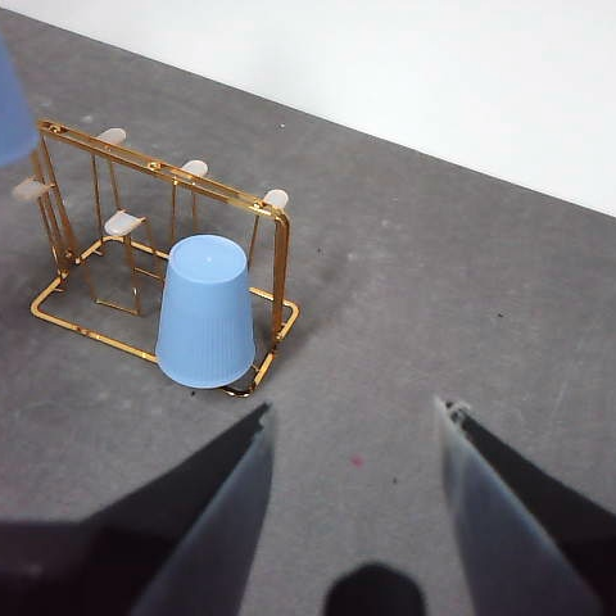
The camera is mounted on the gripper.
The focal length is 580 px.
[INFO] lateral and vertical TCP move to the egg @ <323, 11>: No egg in this image.
[INFO] required fingertip move to reach the rack @ <164, 166>: Left: 15.6 cm, up: 1.1 cm, forward: 35.4 cm.
